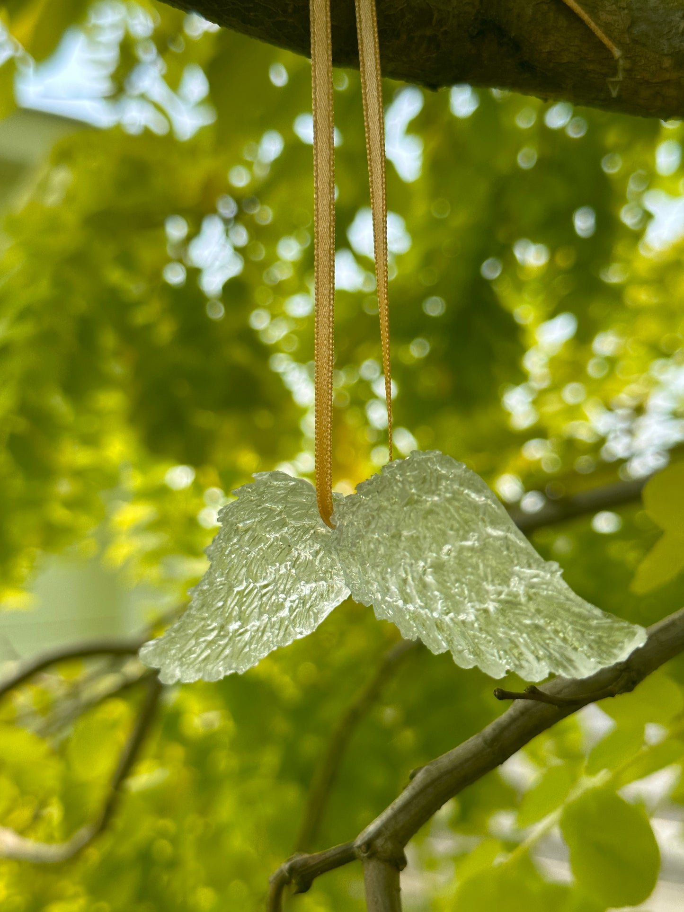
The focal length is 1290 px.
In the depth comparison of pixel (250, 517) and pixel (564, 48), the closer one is pixel (250, 517).
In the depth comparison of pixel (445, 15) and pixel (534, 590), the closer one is pixel (534, 590).
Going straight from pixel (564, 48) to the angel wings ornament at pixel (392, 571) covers 4.7 in.
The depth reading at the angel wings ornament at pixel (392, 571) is 7.8 in.
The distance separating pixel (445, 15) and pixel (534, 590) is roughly 4.8 in.
